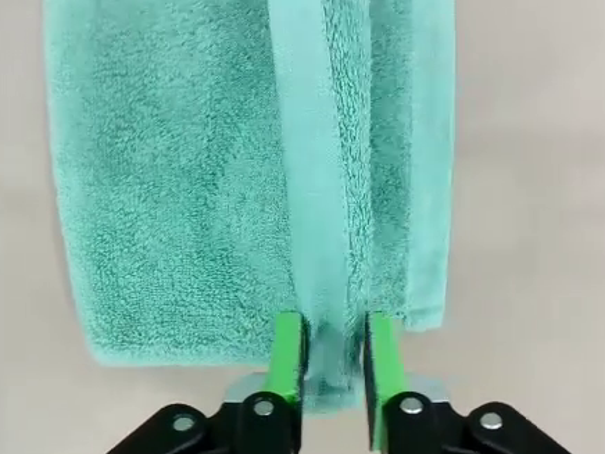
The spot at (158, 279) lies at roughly 216 mm from the camera.
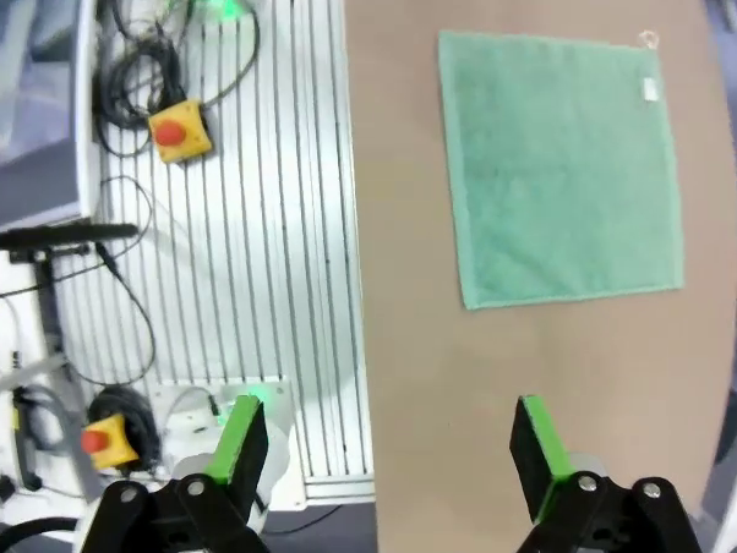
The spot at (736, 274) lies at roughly 528 mm from the camera.
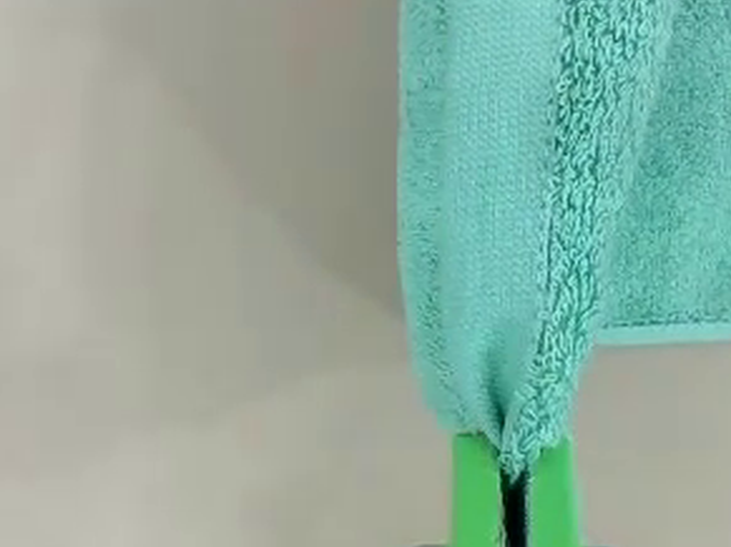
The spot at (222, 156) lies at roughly 271 mm from the camera.
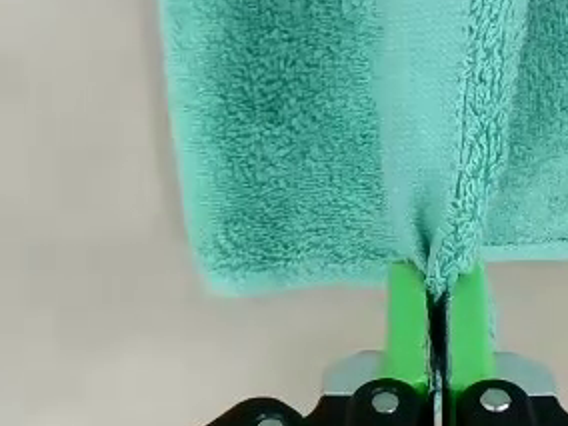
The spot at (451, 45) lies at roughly 126 mm from the camera.
